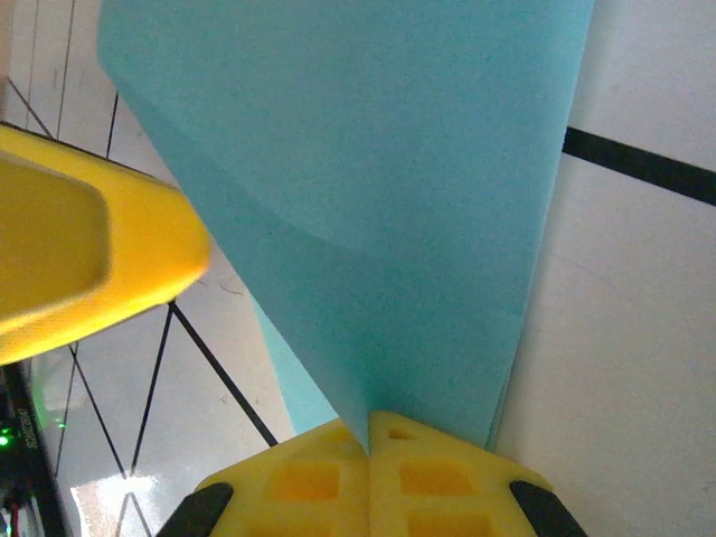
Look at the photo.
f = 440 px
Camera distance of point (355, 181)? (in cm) approx. 10.3 centimeters
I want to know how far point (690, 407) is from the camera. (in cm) approx. 6.0 centimeters
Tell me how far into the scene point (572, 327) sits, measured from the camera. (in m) approx. 0.071 meters
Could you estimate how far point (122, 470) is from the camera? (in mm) approx. 211 millimeters
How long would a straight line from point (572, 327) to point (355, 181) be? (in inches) approx. 2.2 inches
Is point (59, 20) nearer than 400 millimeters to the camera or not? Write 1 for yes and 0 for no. 1
